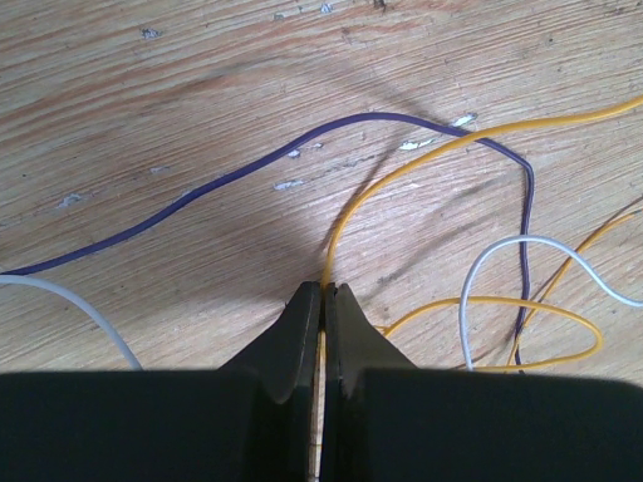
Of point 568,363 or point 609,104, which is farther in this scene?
point 568,363

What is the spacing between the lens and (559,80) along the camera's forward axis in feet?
0.474

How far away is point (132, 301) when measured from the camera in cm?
13.6

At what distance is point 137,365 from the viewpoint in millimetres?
147

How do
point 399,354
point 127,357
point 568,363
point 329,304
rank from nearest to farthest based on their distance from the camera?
point 399,354
point 329,304
point 127,357
point 568,363

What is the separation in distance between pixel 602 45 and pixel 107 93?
0.137 meters

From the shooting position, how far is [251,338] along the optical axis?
6.14 inches

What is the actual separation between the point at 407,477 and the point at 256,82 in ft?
0.342

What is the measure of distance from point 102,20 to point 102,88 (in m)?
0.014

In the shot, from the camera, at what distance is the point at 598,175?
16.9cm

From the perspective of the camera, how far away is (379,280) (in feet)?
0.529

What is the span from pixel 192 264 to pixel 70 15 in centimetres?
6.6

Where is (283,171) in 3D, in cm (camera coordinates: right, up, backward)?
(-1.0, 1.9, -13.1)

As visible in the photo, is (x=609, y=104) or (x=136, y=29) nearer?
(x=136, y=29)

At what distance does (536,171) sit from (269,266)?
92mm

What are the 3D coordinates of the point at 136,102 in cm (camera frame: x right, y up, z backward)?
(-4.2, 3.2, -11.1)

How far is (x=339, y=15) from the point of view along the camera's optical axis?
0.116 metres

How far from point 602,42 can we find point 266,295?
124 mm

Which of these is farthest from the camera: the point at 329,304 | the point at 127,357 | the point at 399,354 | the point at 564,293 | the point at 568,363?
the point at 568,363

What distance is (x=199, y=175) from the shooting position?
12.4 cm

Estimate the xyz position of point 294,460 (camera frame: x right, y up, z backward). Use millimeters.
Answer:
(-3, -25, -56)

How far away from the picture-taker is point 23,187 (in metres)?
0.112

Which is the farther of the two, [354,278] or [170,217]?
[354,278]
